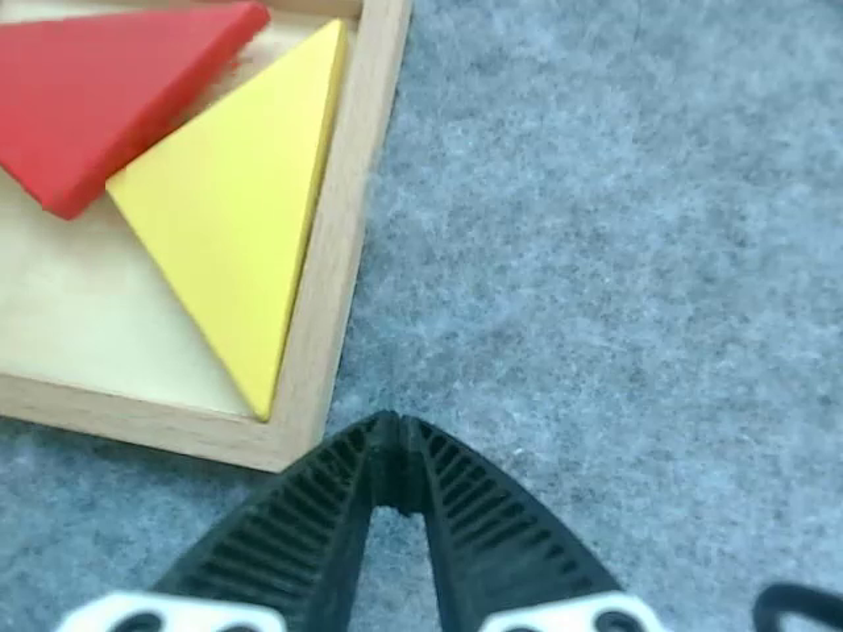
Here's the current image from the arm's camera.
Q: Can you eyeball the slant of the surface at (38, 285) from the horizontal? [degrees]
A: 1°
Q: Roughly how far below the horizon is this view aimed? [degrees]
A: 82°
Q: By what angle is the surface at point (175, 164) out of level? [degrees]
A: 1°
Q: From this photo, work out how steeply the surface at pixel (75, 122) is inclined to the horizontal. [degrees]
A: 4°
